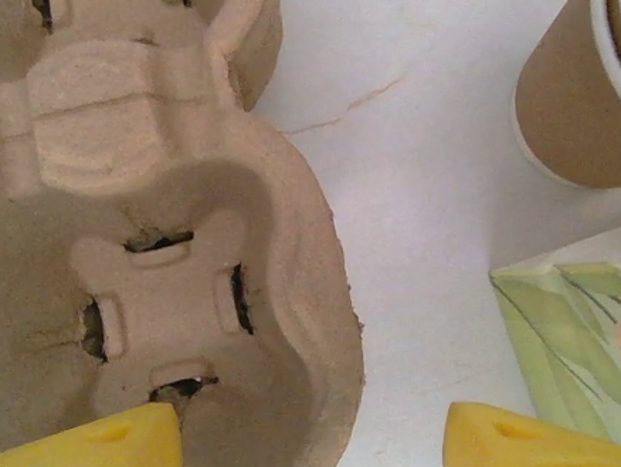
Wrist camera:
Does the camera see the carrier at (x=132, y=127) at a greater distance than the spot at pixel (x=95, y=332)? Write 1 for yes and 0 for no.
0
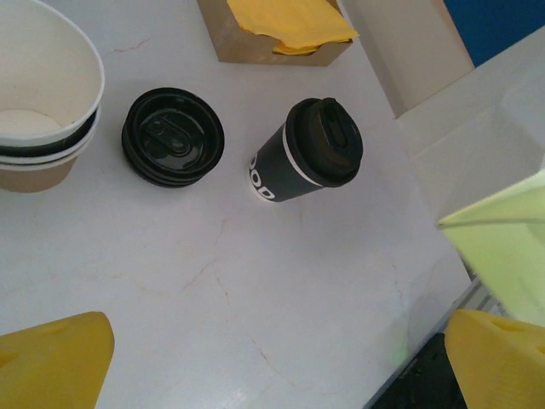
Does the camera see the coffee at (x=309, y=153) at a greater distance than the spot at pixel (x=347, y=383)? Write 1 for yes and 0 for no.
0
